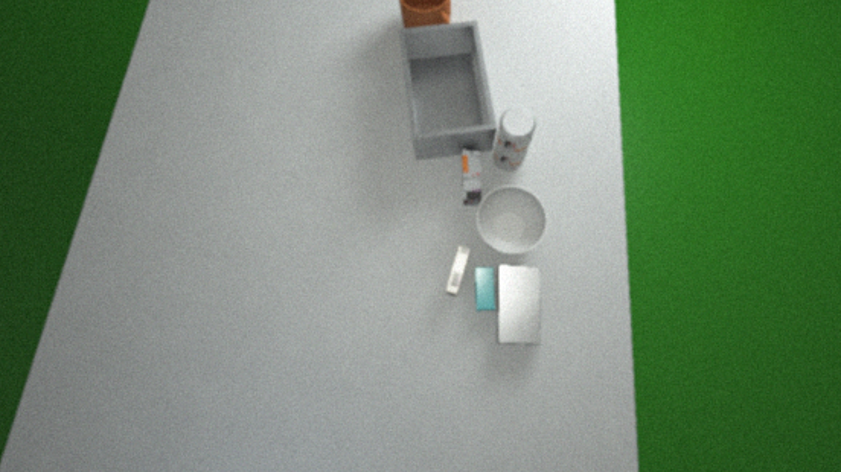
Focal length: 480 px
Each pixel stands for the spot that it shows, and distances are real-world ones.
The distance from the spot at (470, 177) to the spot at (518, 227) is 114mm.
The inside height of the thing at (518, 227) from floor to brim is 49mm.
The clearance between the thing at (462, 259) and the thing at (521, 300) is 50mm.
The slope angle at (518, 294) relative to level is 0°.
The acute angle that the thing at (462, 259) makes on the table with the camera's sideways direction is 72°.
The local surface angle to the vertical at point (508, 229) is 90°.
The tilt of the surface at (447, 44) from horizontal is 90°.
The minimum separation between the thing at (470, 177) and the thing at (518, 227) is 8mm.
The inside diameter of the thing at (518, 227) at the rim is 104mm.
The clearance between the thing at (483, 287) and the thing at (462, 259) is 16mm.
